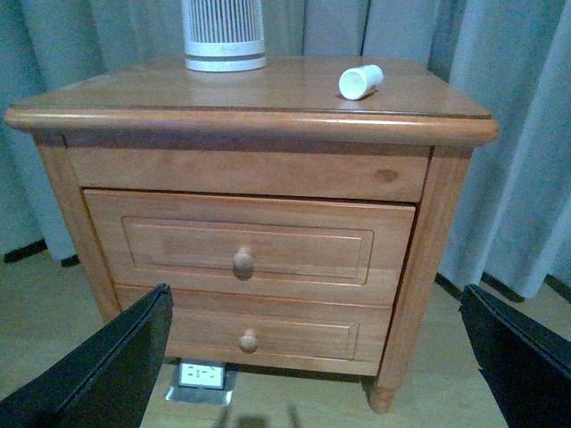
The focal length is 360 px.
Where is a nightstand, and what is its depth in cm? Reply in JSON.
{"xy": [268, 170], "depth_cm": 36.4}
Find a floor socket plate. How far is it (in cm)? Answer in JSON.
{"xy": [201, 375], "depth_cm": 61.5}
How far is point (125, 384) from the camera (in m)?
0.076
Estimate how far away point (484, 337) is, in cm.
9.0
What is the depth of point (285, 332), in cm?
49.7
